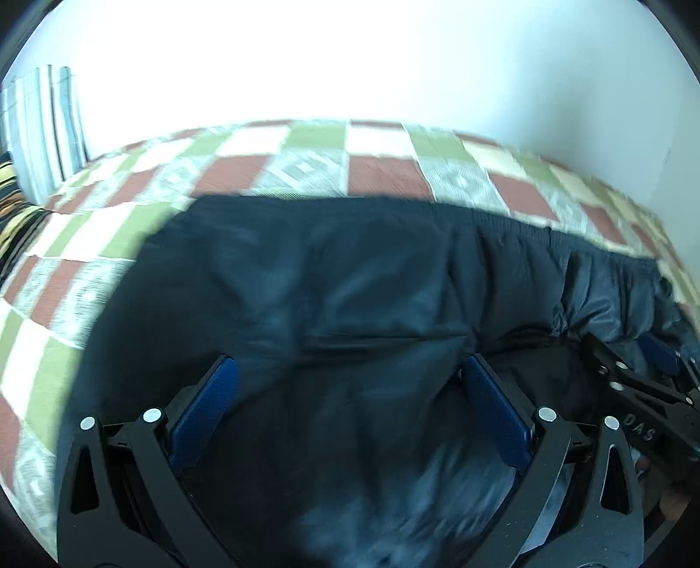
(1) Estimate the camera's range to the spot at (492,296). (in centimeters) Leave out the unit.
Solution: 14.8
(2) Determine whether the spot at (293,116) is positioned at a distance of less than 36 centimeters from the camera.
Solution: no
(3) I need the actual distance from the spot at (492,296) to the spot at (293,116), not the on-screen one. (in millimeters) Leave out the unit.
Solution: 507
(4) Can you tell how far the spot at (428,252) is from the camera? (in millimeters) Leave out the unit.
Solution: 160
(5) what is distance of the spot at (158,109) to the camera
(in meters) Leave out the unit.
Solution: 0.423
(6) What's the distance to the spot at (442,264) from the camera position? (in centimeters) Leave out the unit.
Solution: 15.7
